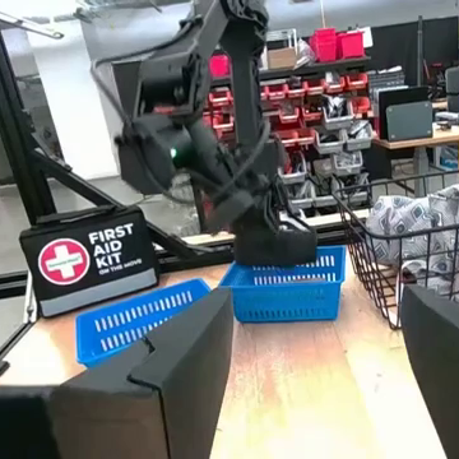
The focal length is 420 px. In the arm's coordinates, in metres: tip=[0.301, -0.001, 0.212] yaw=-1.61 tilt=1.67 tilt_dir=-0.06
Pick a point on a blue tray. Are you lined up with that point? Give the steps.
Blue tray: at (278, 295)
Where the gripper would land if lowered vertically: below the image
Gap right in the image ≈ -0.032 m
Gap up in the image ≈ 0.344 m
Image right, in the arm's axes = (cos(yaw), sin(yaw)) = (cos(-1.61), sin(-1.61)) = (-0.039, -0.999)
Image up, in the arm's axes = (-sin(yaw), cos(yaw)) = (0.999, -0.039)
Move = gap right · image right + gap up · image up = -0.032 · (-0.039, -0.999) + 0.344 · (0.999, -0.039) = (0.345, 0.019) m
Goal = tip + move = (0.301, -0.001) + (0.345, 0.019) = (0.646, 0.018) m
Distance to move = √(0.345² + 0.019²) = 0.346 m
Lined up (within 0.02 m)? 0.346 ≥ 0.02, so no
